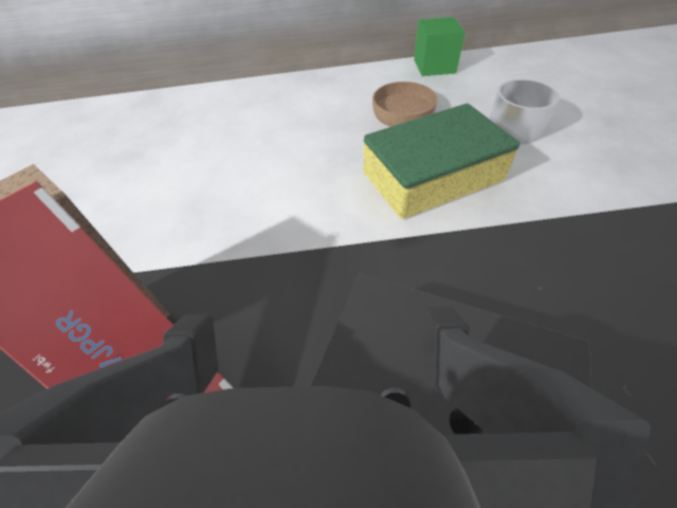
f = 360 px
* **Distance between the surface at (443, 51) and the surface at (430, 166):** 202 millimeters
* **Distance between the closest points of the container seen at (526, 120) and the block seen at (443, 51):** 86 millimeters
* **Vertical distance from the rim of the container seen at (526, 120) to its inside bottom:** 29 millimeters
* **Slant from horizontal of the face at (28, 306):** 46°
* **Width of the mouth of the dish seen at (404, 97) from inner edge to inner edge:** 57 millimeters
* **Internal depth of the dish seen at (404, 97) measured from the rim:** 11 millimeters
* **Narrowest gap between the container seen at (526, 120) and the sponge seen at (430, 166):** 29 millimeters
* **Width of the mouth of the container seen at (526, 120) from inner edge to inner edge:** 44 millimeters
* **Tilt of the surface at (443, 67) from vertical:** 0°
